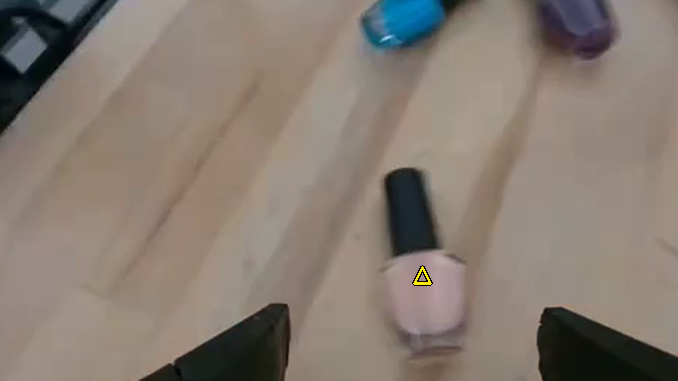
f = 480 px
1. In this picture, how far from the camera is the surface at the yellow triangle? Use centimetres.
14.5 cm
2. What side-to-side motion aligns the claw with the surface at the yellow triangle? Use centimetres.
right 0.7 cm
